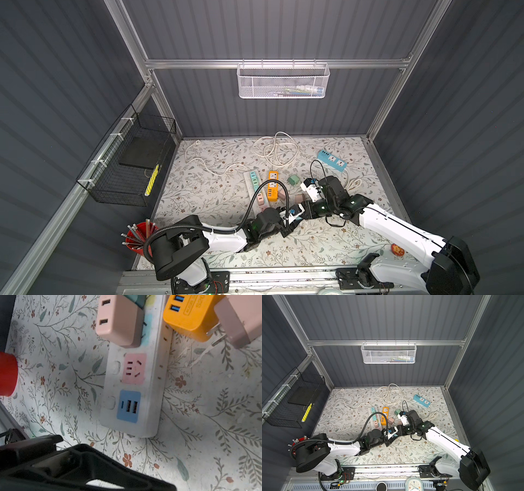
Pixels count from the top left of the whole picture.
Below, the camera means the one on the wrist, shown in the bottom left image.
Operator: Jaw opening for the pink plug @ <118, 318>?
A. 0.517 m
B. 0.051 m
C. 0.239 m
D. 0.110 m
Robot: B
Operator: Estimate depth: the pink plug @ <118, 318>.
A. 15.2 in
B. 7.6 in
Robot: B
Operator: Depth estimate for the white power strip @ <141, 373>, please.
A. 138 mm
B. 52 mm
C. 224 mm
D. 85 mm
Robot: C
